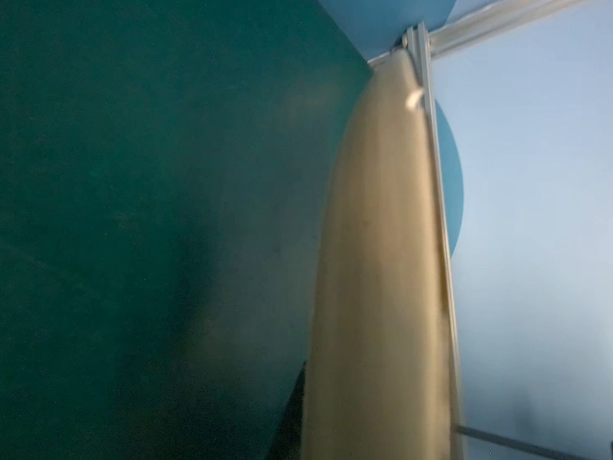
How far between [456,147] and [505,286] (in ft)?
0.710

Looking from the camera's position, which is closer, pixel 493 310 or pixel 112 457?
pixel 112 457

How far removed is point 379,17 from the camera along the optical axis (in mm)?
406

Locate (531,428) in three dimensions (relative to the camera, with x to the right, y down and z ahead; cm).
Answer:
(29.5, 24.3, 36.1)

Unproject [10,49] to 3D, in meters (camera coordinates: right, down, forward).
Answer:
(-0.127, -0.073, 0.128)

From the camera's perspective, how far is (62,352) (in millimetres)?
139

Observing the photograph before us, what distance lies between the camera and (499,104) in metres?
0.408

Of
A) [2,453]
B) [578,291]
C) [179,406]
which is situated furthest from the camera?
[578,291]

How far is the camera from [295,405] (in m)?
0.076

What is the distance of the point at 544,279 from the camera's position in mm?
362

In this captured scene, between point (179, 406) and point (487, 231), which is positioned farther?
point (487, 231)

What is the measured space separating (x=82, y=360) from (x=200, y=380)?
0.066 m

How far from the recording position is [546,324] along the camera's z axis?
0.358 meters

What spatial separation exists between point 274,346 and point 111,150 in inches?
6.77

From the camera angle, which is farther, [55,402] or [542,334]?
[542,334]

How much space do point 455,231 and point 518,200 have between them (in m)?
0.094

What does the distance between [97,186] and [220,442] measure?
164 millimetres

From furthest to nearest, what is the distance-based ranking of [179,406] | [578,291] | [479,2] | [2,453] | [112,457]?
[479,2] > [578,291] > [179,406] > [112,457] > [2,453]

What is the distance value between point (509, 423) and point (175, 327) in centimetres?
44.8

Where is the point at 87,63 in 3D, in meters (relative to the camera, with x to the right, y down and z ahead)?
(-0.111, -0.080, 0.149)

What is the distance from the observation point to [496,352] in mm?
390

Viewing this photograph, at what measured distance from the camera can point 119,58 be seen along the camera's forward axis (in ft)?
0.527

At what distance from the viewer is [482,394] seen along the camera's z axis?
1.299 feet
